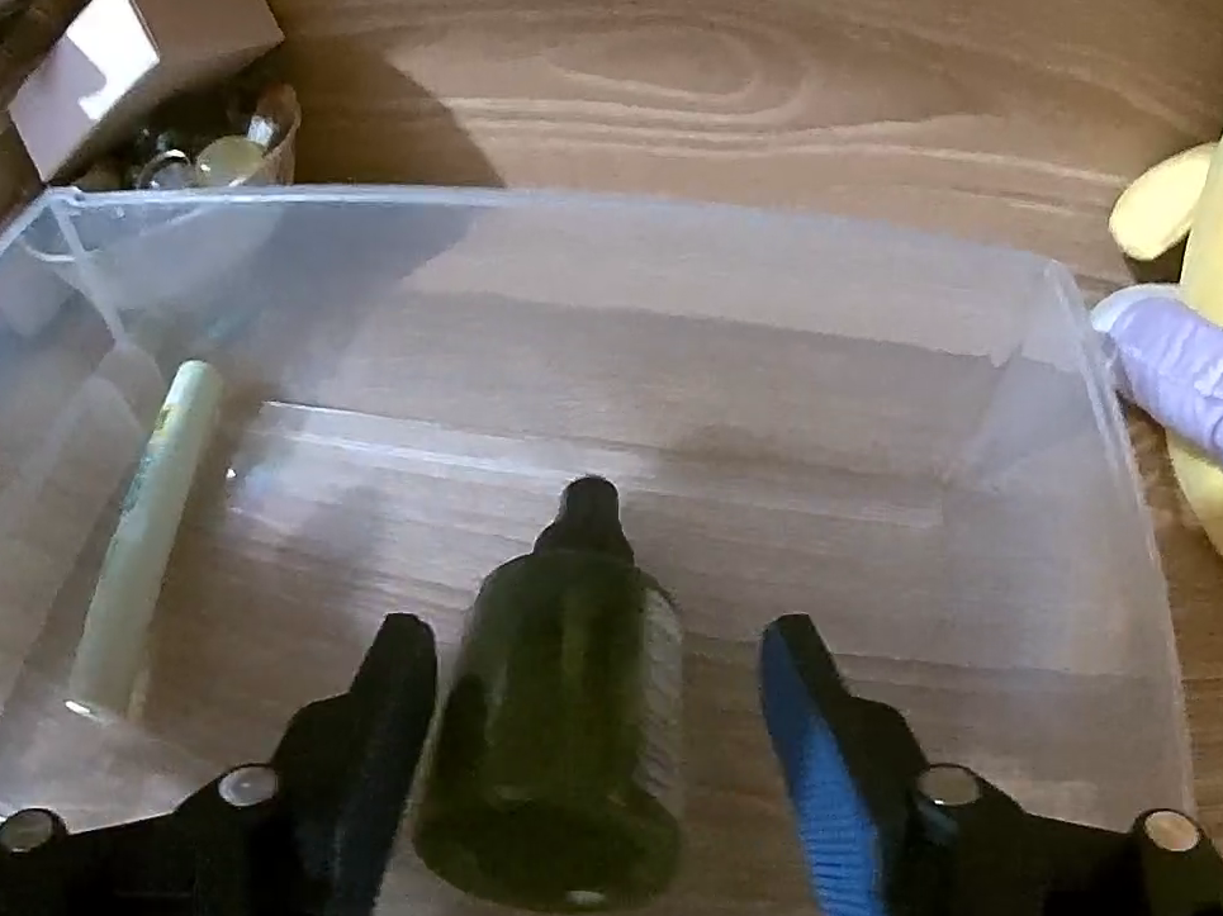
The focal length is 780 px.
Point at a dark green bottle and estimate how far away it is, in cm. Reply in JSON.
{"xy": [553, 806], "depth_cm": 9.4}
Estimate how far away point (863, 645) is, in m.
0.167
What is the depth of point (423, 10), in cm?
23.1
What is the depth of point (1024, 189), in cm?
23.0
